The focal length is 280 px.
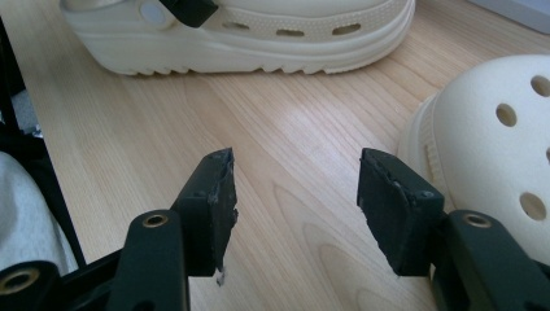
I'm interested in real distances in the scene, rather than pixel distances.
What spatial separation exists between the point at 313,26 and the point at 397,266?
0.154 m

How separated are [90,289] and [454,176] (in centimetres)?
12.6

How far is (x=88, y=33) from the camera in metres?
0.210

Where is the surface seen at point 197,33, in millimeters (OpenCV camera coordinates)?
(-53, -85, 195)

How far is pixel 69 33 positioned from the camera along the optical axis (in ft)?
0.969

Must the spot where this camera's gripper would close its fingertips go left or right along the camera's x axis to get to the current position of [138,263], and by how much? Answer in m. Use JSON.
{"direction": "left", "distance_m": 0.036}

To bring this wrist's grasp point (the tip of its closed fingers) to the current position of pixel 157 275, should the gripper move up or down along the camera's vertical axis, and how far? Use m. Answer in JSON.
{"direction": "down", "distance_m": 0.016}

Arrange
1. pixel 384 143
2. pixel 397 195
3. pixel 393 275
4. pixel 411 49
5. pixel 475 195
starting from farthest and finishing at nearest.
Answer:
1. pixel 411 49
2. pixel 384 143
3. pixel 393 275
4. pixel 475 195
5. pixel 397 195

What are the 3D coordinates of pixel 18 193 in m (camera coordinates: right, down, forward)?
(-0.182, 0.027, 0.199)

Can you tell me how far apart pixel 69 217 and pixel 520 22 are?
35.4 cm

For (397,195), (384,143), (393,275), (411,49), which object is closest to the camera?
(397,195)

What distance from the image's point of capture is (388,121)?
18.6 cm

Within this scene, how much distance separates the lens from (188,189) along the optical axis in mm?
75

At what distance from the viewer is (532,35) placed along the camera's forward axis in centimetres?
19.4

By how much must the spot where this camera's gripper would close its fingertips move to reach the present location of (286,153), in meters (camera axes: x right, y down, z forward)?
(-0.001, -0.008, 0.077)

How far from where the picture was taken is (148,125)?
0.222 metres

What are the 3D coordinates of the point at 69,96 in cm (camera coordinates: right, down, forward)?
(-18.6, -5.3, 25.4)

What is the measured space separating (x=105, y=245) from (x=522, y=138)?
9.00 inches

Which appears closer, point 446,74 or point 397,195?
point 397,195

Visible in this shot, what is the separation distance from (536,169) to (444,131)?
33 mm

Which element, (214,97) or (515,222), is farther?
(214,97)

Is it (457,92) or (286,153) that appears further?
(286,153)

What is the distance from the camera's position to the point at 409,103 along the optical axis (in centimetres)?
18.9

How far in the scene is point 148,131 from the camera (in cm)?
22.0

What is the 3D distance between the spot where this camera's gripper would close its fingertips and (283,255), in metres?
0.072

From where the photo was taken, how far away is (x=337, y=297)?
0.487ft

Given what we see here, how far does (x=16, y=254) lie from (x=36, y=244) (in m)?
0.011
